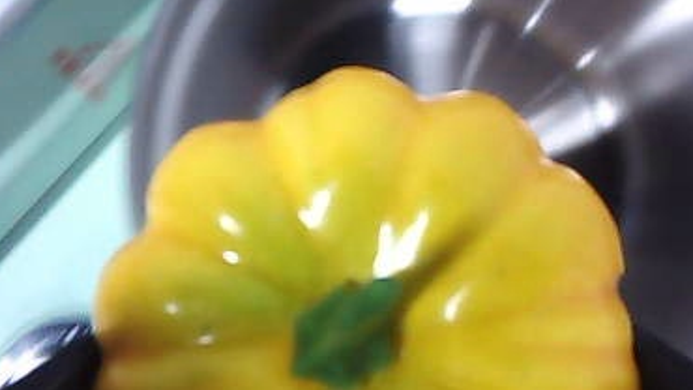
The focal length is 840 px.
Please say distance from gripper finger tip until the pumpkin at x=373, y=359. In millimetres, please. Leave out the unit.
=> 15
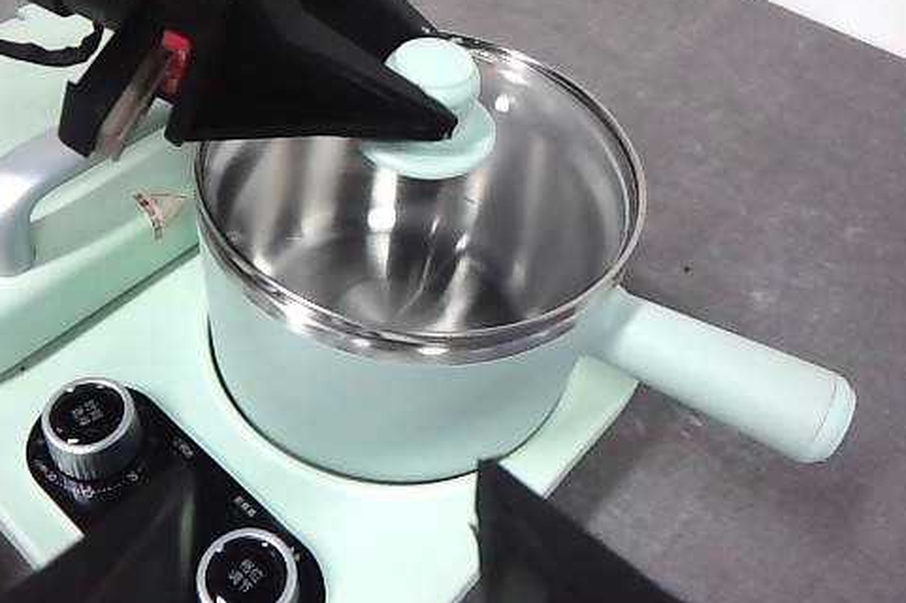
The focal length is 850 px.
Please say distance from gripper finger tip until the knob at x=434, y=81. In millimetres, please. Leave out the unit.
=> 174
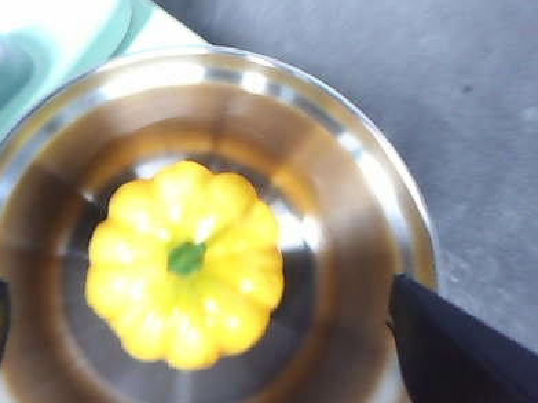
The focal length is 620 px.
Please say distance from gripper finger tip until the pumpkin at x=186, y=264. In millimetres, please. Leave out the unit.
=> 103
